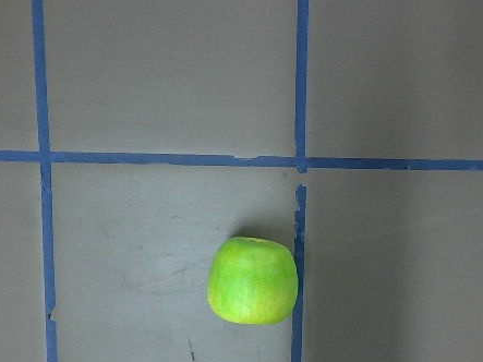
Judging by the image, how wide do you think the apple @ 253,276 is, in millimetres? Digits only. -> 77
